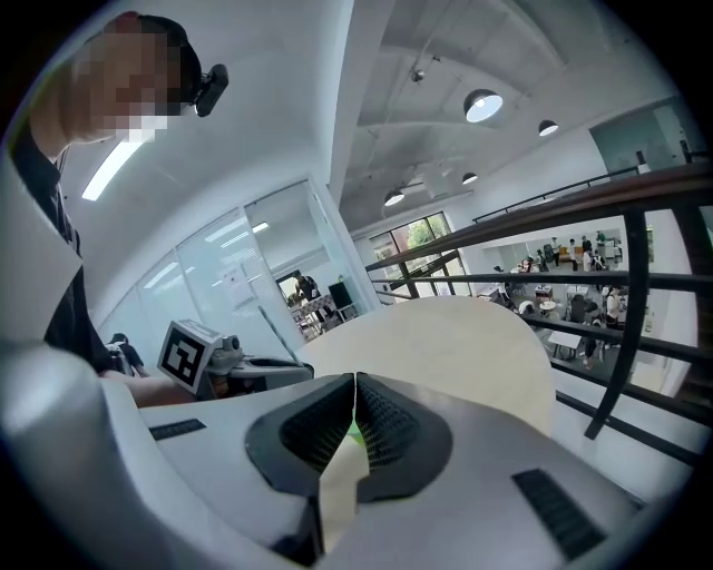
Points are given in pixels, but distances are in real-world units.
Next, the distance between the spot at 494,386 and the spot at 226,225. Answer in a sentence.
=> The distance is about 8 ft.
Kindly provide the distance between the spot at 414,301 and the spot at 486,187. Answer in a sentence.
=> It comes to 22 ft.
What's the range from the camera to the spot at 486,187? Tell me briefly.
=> Roughly 15 ft from the viewpoint.
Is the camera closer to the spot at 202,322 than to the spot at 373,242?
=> Yes
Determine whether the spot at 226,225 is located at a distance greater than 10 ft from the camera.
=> No
